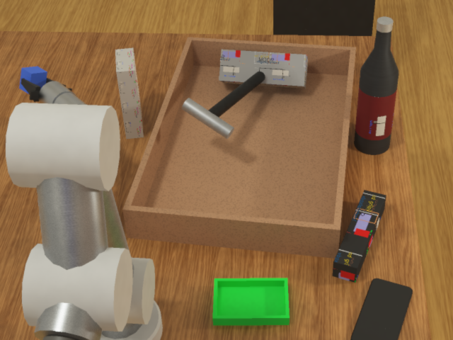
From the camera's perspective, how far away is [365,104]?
5.341 feet

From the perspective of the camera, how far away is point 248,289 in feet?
4.70

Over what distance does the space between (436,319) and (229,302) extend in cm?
112.7

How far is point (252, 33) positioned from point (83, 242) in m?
2.67

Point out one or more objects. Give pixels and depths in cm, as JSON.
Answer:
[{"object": "bottle", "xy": [376, 94], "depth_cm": 160.0}, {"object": "box", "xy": [359, 236], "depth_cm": 147.0}]

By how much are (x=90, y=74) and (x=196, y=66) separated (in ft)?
0.85

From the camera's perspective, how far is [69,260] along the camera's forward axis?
98.6cm

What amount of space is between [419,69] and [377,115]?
1.76m

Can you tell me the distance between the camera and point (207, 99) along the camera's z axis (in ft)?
6.12

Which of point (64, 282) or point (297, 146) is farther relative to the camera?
point (297, 146)

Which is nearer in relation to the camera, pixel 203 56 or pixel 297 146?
pixel 297 146

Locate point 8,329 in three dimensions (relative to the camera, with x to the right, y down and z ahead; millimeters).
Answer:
(-374, 274, 1387)

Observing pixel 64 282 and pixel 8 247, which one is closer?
pixel 64 282

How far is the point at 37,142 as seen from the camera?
96.0 cm

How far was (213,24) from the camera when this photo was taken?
11.867 ft

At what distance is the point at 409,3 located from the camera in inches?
145.61

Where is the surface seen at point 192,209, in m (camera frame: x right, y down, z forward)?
(-0.066, 0.077, 1.592)

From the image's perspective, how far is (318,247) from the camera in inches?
58.01
